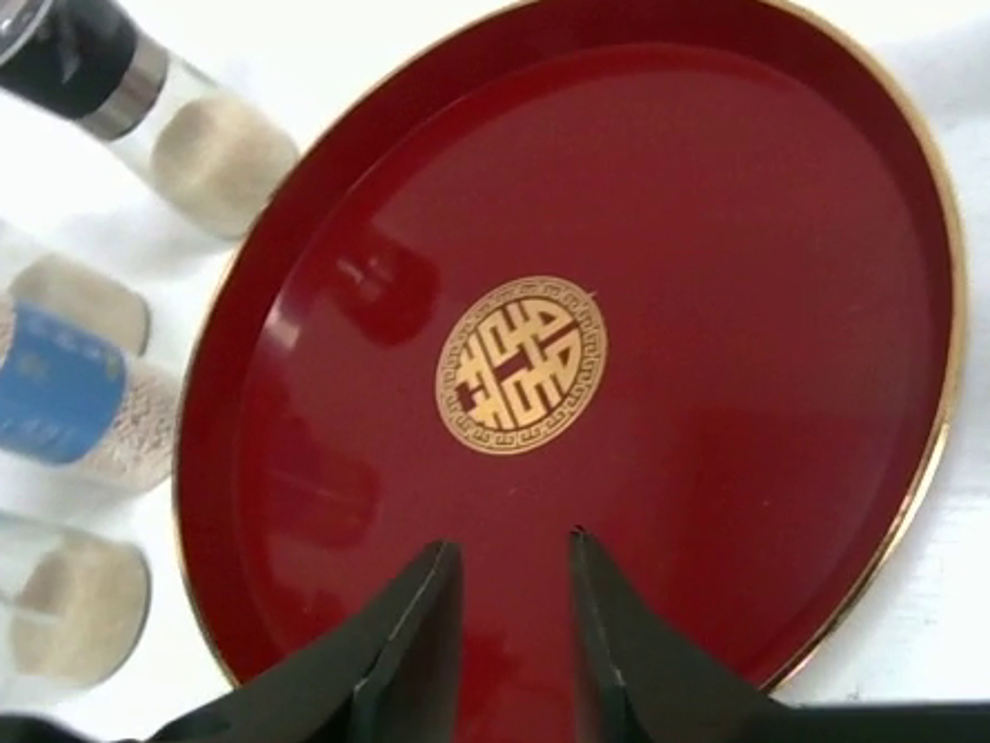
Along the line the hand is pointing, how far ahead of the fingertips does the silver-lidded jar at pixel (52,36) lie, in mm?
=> Close to 246 mm.
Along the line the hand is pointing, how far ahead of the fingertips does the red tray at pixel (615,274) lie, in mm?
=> Close to 168 mm.
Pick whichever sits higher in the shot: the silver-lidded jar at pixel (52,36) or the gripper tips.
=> In the shot, the silver-lidded jar at pixel (52,36) appears higher than the gripper tips.
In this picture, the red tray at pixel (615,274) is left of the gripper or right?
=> Right.
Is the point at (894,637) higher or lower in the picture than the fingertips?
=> In the picture, the point at (894,637) appears lower than the fingertips.
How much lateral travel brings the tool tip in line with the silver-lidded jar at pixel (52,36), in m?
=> 0.177 m to the left, more or less.
